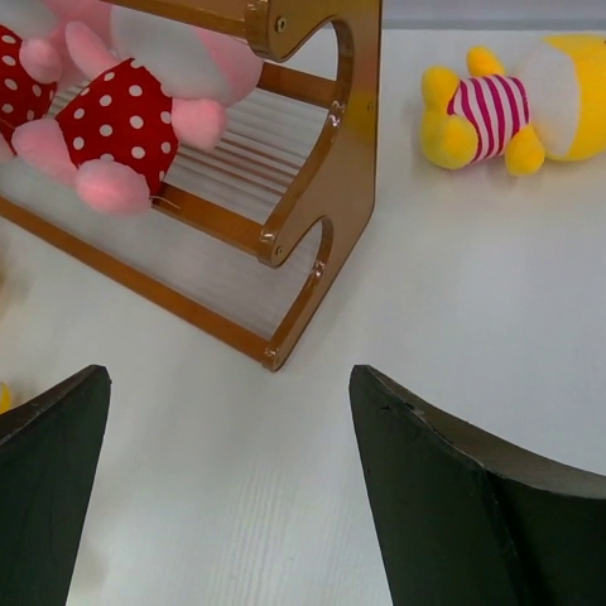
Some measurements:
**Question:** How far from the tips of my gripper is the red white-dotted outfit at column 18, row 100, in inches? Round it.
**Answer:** 12

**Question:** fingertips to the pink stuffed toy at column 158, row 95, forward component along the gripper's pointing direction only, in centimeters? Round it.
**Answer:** 22

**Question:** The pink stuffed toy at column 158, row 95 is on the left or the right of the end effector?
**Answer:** left

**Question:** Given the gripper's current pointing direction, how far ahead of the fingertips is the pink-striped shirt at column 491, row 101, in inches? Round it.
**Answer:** 13

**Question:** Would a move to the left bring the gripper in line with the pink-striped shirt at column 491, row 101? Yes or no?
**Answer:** No.

